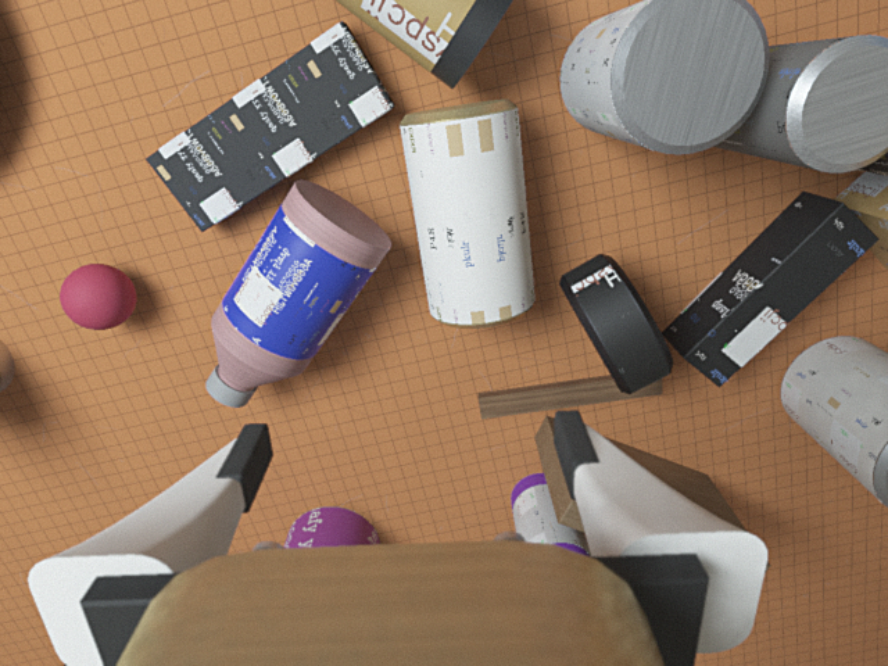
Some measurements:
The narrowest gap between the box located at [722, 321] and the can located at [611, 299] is 1.1 cm.
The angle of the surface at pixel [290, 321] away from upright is 76 degrees.
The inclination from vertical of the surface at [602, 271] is 18 degrees.
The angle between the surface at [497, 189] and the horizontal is 28 degrees.
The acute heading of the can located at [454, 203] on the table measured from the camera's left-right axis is 82 degrees.
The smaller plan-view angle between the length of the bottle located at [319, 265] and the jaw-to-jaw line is 52 degrees.
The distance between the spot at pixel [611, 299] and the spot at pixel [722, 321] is 8.9 cm.
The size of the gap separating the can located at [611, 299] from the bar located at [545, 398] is 2.3 cm.
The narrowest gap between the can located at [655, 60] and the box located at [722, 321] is 11.0 cm.
